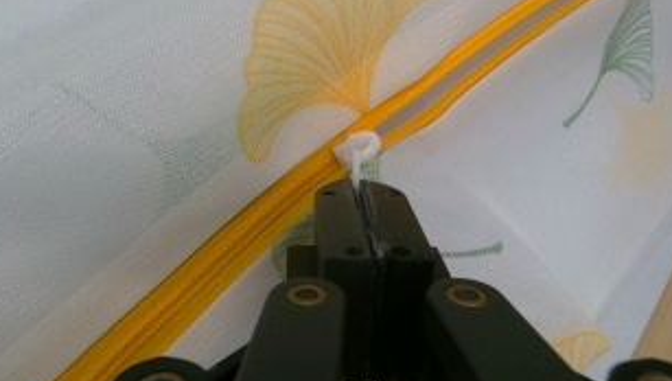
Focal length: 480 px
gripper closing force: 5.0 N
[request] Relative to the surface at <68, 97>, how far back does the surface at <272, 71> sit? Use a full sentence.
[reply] How much farther the surface at <272, 71> is than the surface at <68, 97> from the camera: 24 mm.
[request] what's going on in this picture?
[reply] a black robot gripper is holding the pull of a yellow zipper on a white fabric item printed with leaves.
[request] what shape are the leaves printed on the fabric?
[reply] fan-shaped, like ginkgo leaves
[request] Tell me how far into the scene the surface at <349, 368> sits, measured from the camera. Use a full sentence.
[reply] Looking through the camera, the surface at <349, 368> is about 82 mm away.
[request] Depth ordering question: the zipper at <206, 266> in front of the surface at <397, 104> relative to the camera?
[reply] yes
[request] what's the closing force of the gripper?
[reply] the gripper's closing force is 5.0 N.
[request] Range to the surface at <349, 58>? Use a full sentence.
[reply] The surface at <349, 58> appears at a camera distance of 144 mm.
